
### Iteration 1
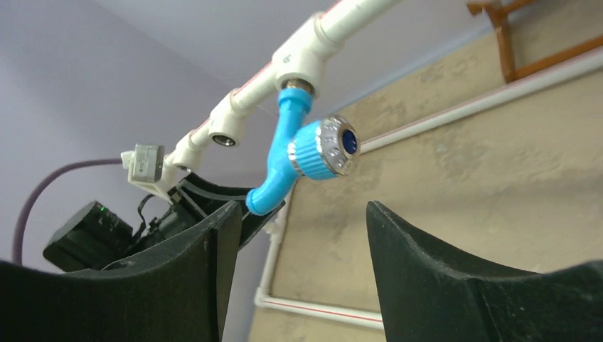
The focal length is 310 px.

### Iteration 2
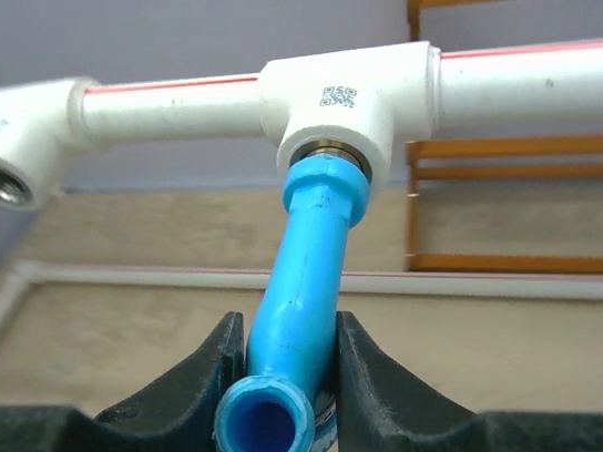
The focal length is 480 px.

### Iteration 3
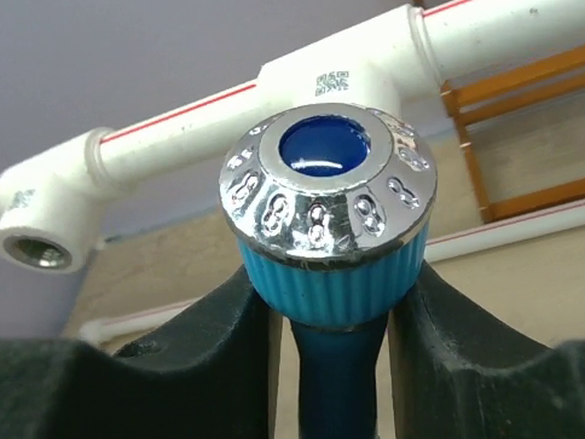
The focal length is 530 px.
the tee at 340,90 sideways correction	0.1 cm right
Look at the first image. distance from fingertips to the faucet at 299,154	4.6 cm
